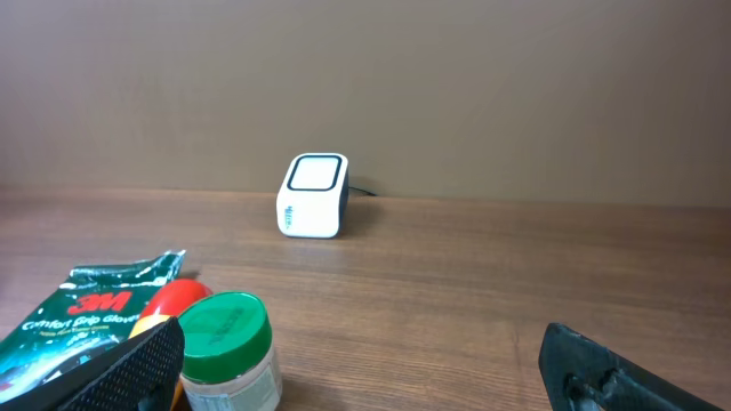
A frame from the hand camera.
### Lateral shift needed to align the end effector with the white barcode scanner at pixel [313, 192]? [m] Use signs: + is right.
-0.070

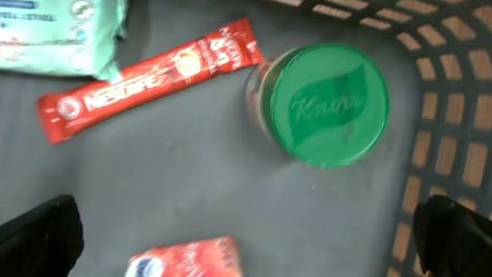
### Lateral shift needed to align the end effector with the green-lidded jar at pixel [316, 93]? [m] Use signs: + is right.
+0.033

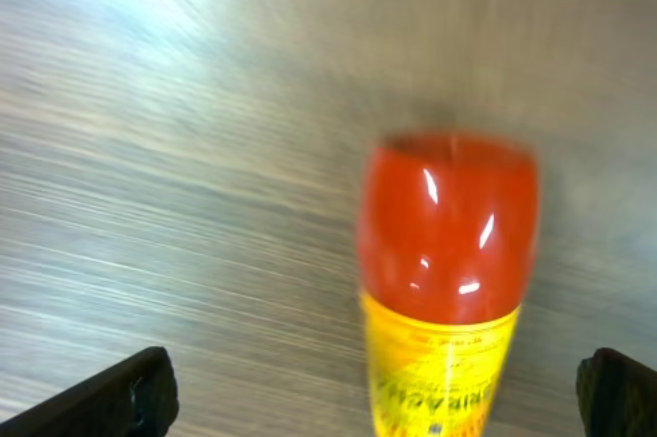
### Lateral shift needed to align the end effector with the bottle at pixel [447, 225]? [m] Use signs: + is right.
+0.020

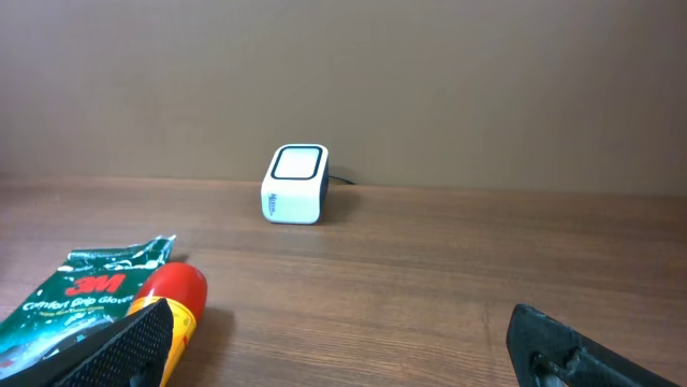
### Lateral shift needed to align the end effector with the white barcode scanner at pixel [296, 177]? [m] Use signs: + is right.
-0.068

